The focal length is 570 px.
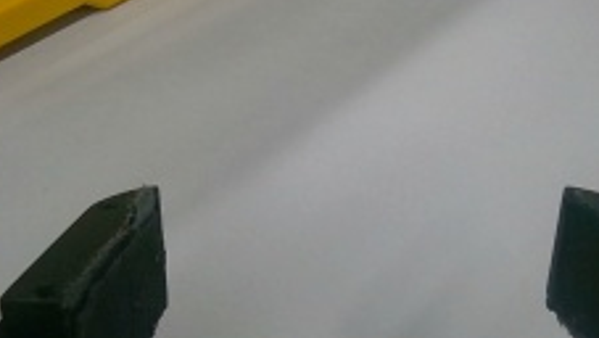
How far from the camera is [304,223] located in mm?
206

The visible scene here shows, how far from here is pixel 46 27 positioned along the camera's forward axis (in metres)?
0.266

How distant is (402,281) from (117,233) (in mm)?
129

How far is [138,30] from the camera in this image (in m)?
0.265

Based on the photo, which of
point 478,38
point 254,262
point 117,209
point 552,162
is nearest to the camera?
point 117,209

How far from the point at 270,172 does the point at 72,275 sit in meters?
0.148

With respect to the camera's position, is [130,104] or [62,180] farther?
[130,104]

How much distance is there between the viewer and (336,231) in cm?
20.4

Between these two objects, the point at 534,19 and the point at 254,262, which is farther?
the point at 534,19

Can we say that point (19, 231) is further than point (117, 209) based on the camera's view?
Yes

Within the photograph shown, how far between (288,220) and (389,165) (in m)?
0.046

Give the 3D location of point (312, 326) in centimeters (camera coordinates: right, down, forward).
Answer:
(0.4, 5.1, 18.4)

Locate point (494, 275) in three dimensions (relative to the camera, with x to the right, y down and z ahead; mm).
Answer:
(67, 37, 194)

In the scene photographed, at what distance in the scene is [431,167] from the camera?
0.723 ft

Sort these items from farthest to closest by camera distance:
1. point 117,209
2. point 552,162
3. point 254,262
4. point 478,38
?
point 478,38
point 552,162
point 254,262
point 117,209

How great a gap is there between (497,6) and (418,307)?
162mm

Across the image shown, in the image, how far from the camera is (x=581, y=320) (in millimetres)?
91

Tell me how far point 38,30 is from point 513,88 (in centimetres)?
21.3

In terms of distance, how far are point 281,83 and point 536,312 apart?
13.5 centimetres

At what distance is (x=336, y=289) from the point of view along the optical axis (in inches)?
7.52

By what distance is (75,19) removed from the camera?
269 millimetres

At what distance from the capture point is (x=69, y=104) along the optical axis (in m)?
0.238

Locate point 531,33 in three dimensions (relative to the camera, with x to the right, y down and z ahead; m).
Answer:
(0.108, -0.063, 0.265)
